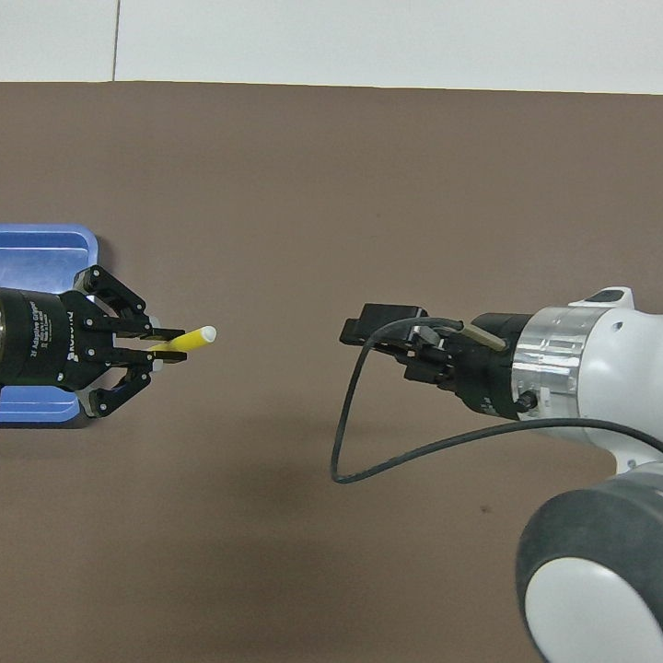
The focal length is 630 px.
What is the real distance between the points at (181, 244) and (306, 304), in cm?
19.8
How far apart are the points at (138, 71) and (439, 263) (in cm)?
52.7
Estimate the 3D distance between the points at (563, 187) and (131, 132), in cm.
63.7
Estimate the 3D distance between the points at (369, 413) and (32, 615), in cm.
50.7
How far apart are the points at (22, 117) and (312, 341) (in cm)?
54.2
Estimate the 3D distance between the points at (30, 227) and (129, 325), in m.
0.43
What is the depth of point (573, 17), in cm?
96.3
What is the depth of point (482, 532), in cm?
84.9
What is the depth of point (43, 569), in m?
0.82
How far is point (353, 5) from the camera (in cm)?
95.7
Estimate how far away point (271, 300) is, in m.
0.89
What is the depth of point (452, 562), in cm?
84.1
